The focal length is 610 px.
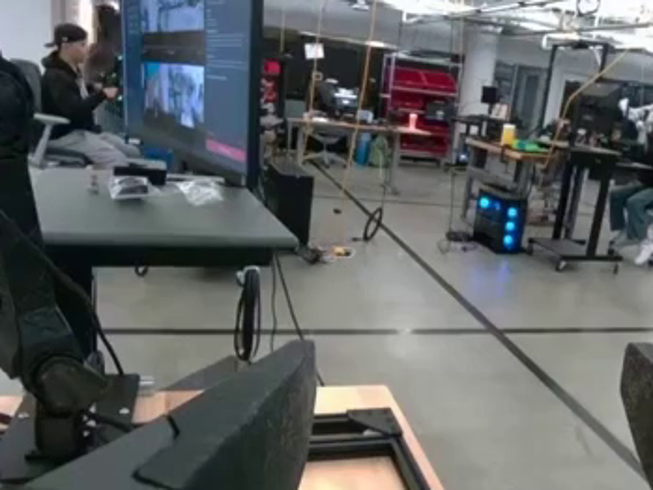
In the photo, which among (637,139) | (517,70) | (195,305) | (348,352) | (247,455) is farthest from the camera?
(517,70)

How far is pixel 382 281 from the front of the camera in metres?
4.026

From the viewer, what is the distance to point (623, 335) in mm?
3449

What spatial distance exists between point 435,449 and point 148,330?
5.067 feet

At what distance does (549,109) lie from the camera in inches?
224.86

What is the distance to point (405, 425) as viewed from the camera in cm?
78.2

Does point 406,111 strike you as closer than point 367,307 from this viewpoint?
No

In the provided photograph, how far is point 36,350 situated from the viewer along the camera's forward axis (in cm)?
61.8

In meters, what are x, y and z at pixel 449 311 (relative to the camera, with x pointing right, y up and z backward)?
(0.755, -0.403, -3.611)

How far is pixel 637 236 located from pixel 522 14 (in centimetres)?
237.4

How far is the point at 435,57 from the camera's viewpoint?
5813mm

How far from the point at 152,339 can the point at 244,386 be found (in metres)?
3.044

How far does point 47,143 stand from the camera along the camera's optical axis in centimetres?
365.8

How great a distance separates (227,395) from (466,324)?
137.17 inches

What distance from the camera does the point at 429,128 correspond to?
19.988ft

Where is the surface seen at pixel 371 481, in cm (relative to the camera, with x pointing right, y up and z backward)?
(5.3, -27.3, -69.1)

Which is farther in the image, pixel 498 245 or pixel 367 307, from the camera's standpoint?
pixel 498 245

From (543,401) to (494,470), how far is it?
629 millimetres

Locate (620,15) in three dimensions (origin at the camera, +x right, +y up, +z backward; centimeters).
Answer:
(274.7, 215.2, -538.7)

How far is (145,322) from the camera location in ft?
10.399

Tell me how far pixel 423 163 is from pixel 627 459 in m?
4.530

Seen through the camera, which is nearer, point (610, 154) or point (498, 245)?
point (610, 154)

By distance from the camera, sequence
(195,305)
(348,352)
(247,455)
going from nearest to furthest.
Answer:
(247,455) < (348,352) < (195,305)
